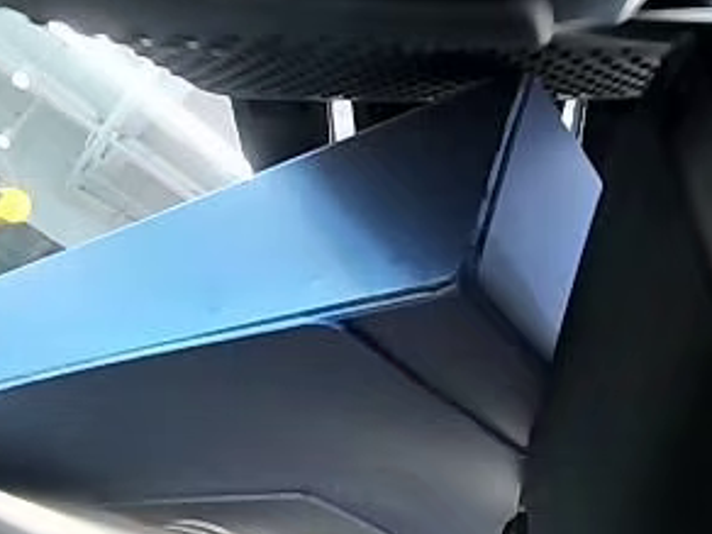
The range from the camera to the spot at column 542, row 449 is 70 mm.
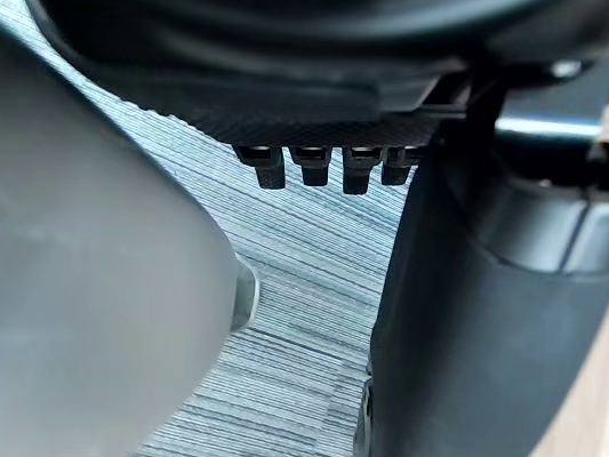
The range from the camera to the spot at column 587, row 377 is 502 mm.
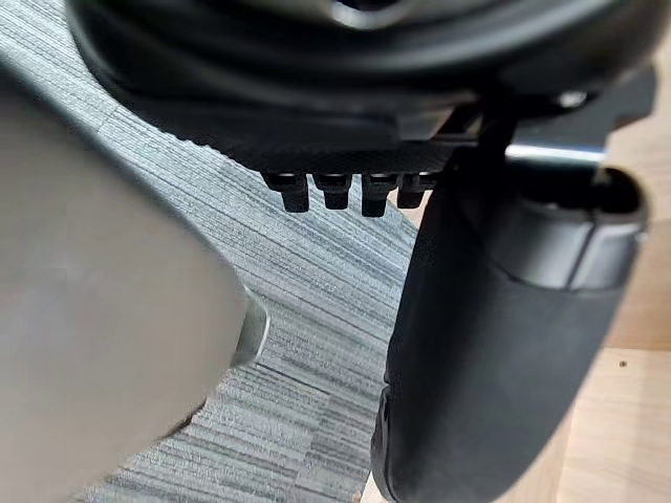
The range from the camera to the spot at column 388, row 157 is 69 mm.
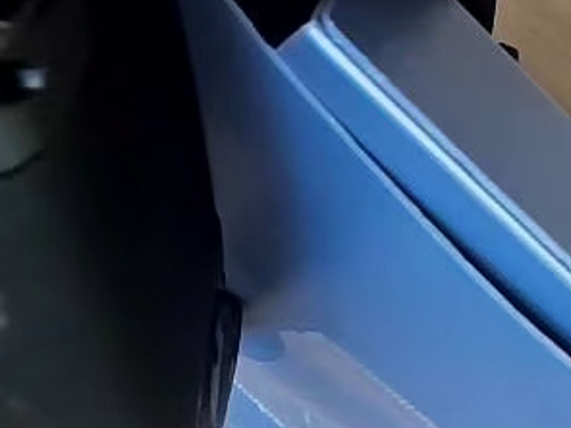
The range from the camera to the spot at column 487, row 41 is 68 mm.
